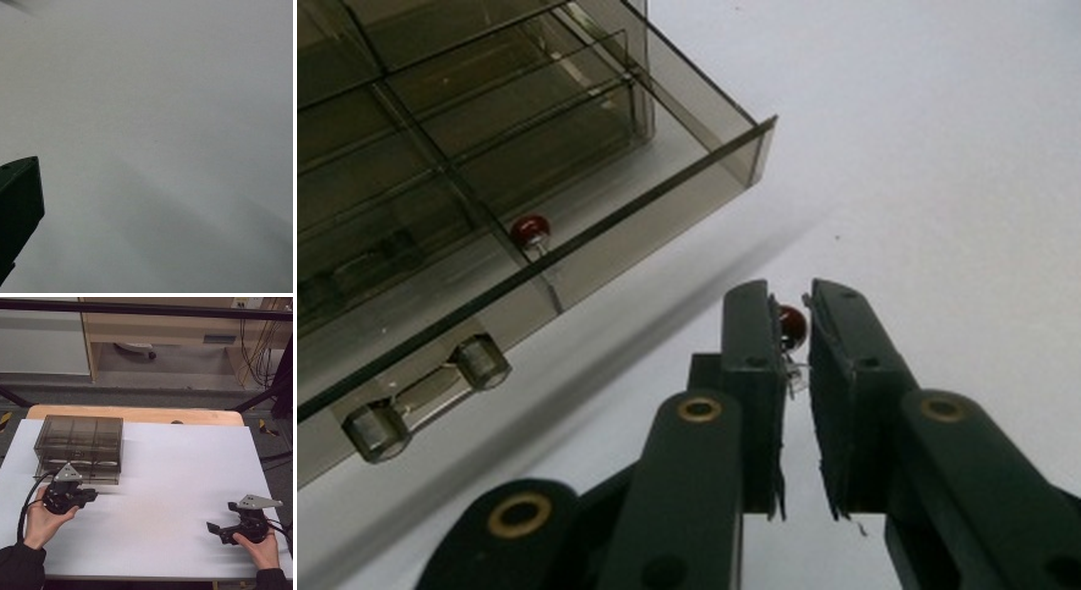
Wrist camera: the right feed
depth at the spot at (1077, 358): 7.3 in
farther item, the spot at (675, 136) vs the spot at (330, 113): The spot at (675, 136)
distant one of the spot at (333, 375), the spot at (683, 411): The spot at (333, 375)
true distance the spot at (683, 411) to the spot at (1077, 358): 7.3 in
